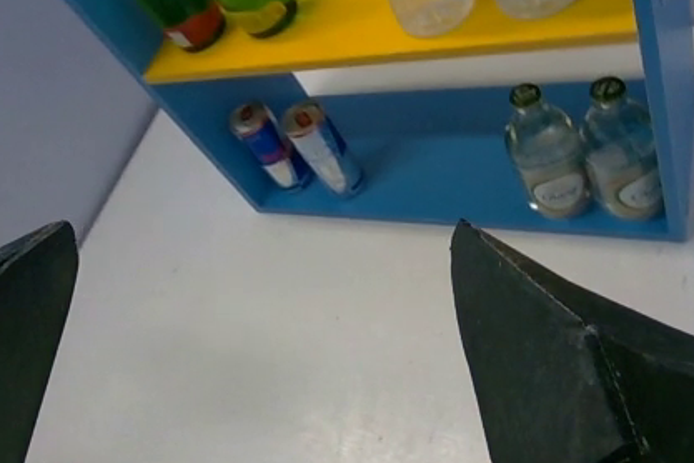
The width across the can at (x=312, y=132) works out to 2 in.
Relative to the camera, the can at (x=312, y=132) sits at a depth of 29 in.
